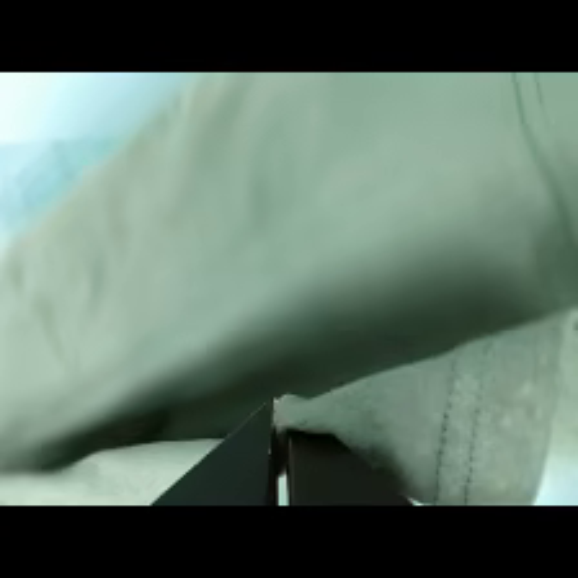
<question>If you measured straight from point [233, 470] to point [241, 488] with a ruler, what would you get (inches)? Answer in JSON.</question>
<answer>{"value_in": 0.3}</answer>
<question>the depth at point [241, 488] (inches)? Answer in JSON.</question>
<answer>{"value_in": 5.2}</answer>
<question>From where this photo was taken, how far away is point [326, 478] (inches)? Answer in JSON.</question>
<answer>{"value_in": 5.4}</answer>
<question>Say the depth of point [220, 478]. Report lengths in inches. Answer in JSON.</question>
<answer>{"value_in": 5.4}</answer>
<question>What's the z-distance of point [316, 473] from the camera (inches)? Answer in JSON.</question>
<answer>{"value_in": 5.5}</answer>
